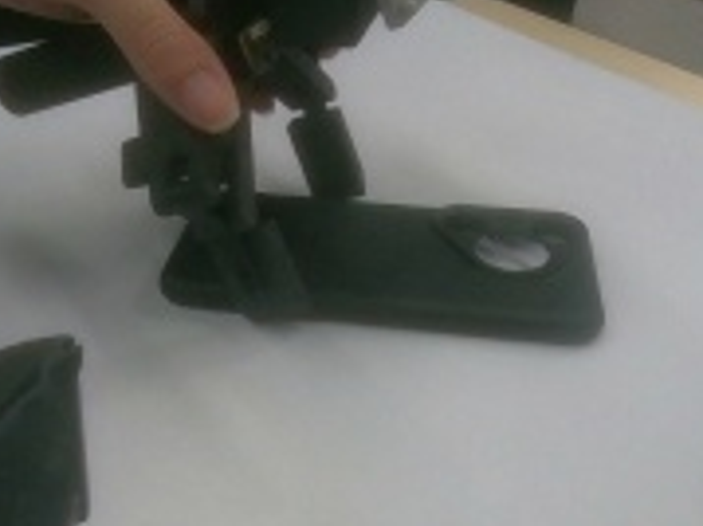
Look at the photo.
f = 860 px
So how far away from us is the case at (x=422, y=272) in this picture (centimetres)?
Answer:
33.2
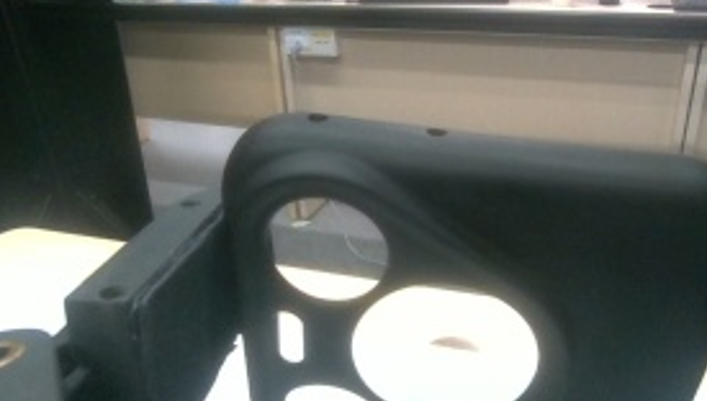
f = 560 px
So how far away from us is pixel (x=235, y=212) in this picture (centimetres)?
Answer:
8.6
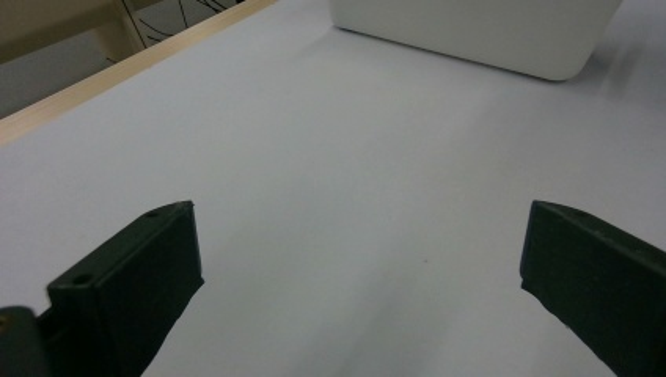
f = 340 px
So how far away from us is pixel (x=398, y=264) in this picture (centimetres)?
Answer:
19.8
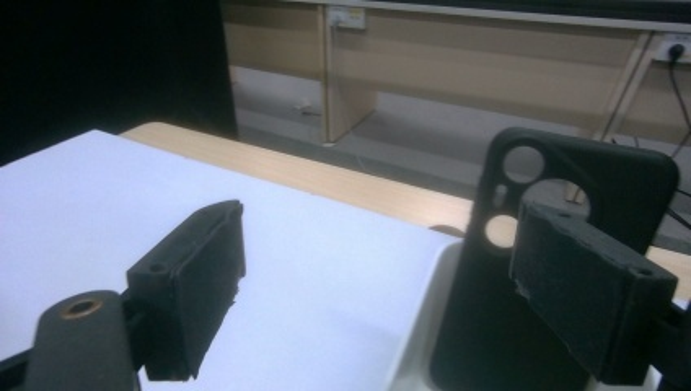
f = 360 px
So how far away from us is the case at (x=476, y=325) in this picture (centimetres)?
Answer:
19.8
